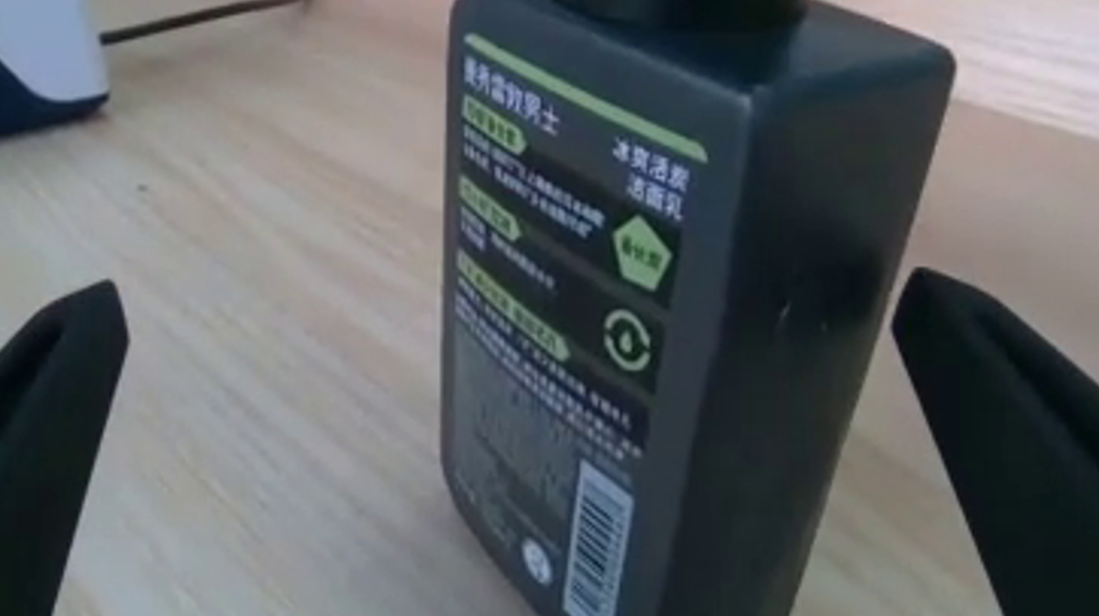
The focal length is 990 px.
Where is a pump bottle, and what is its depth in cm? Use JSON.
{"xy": [684, 326], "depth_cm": 11.7}
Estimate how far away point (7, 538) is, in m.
0.088
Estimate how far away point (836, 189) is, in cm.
11.1
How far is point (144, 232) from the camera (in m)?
0.296
